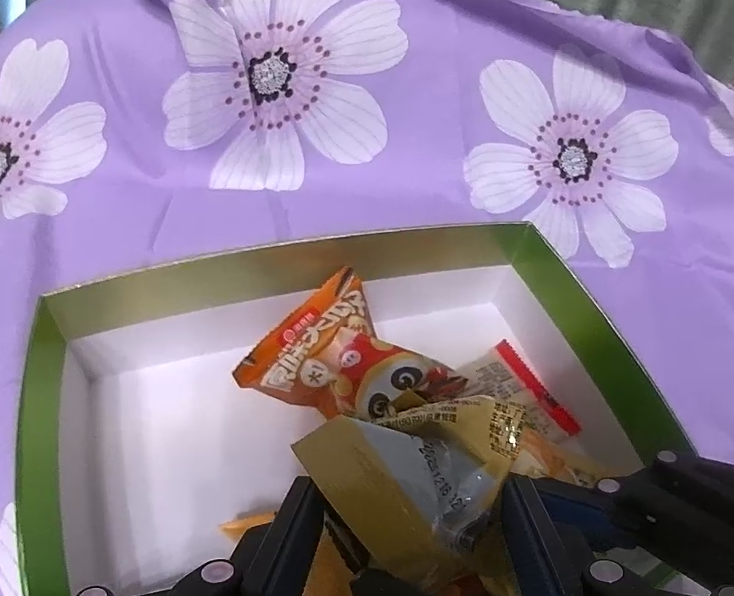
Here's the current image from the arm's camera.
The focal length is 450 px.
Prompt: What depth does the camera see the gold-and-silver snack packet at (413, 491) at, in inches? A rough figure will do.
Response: 4 inches

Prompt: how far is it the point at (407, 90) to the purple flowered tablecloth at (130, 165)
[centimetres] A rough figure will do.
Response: 26 centimetres

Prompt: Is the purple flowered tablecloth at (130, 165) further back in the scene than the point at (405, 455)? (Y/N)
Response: Y

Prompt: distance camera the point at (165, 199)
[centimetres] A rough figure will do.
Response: 35 centimetres

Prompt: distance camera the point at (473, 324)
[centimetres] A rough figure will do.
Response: 28 centimetres

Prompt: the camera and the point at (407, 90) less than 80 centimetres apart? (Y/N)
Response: Y

